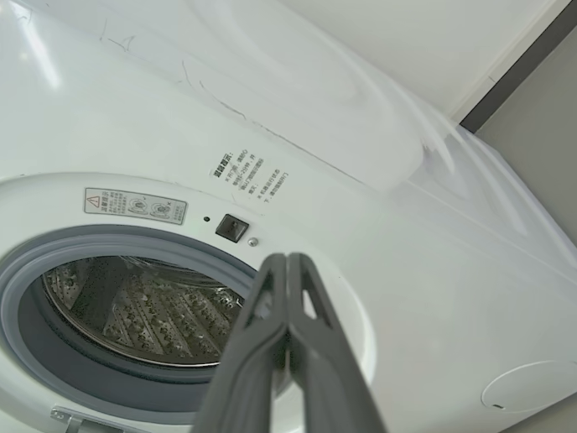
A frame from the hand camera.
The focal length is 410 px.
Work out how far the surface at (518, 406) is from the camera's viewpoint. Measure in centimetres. 49.4
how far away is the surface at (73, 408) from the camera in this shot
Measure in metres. 0.543
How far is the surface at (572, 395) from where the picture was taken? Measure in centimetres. 50.7
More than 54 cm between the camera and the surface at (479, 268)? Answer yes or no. no
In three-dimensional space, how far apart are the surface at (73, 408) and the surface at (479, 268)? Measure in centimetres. 54.3
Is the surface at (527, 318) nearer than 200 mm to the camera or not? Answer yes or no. no
